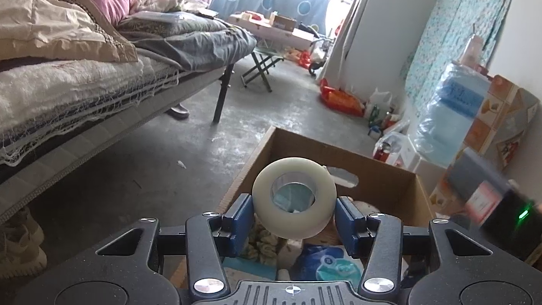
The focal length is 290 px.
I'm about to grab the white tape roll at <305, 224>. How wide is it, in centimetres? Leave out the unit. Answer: 4.0
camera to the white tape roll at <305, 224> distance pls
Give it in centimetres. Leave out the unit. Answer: 13.0
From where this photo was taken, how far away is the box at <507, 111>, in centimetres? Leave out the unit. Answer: 69.8
